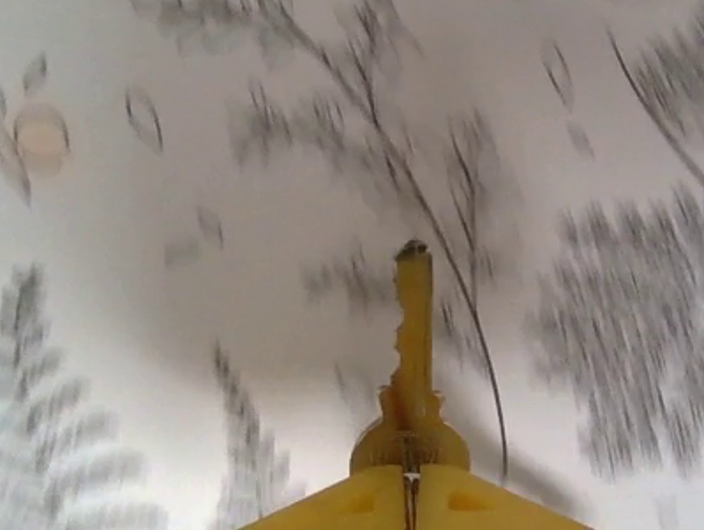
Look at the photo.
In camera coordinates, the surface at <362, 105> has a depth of 0.10 metres.
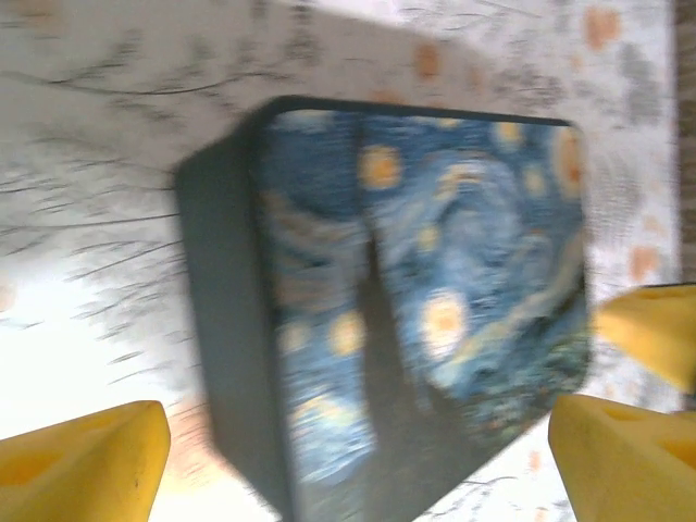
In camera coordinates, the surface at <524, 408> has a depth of 0.17 metres.
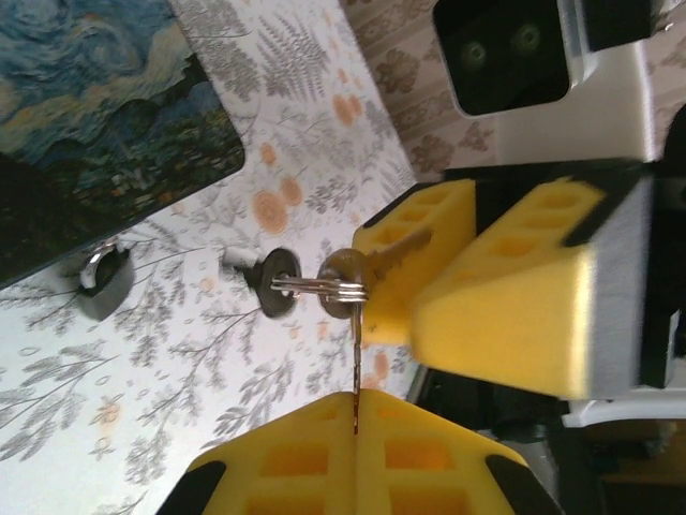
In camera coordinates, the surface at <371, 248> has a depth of 0.12 metres.
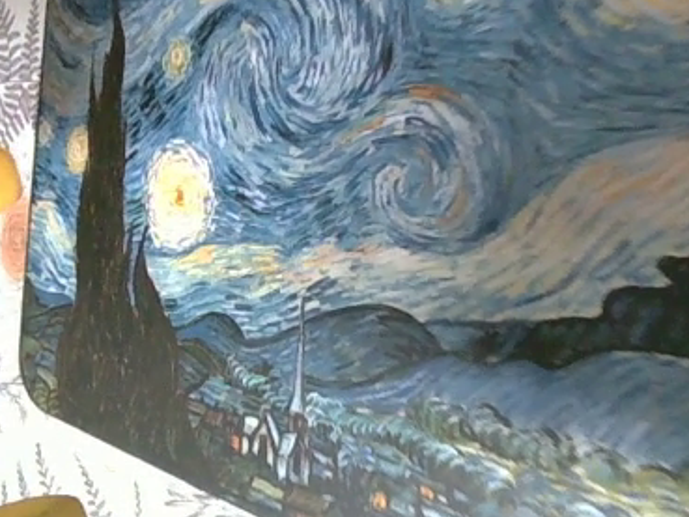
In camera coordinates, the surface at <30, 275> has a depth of 0.20 metres.
